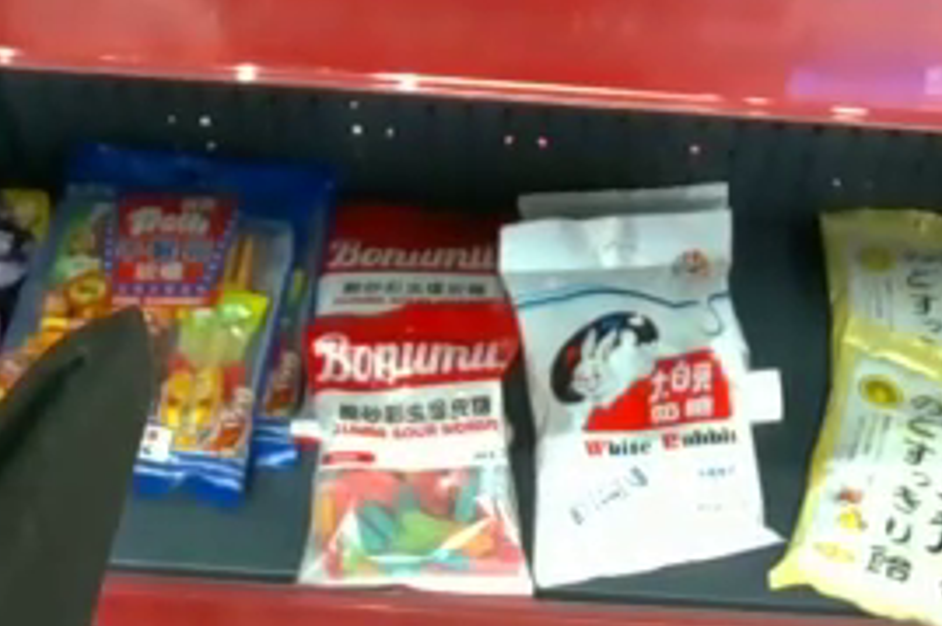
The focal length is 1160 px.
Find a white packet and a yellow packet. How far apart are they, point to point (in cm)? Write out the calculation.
White packet: at (618, 281), depth ≈ 68.4 cm
Yellow packet: at (929, 480), depth ≈ 65.6 cm
Gap in the image plane ≈ 20.9 cm
Depth gap = 68.4 − 65.6 = 2.8 cm
Straight-line distance = √(gap in the image plane² + depth gap²) = √(20.9² + 2.8²) = 21.1 cm
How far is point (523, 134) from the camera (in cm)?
74.5
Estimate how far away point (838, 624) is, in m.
0.628
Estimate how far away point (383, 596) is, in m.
0.629
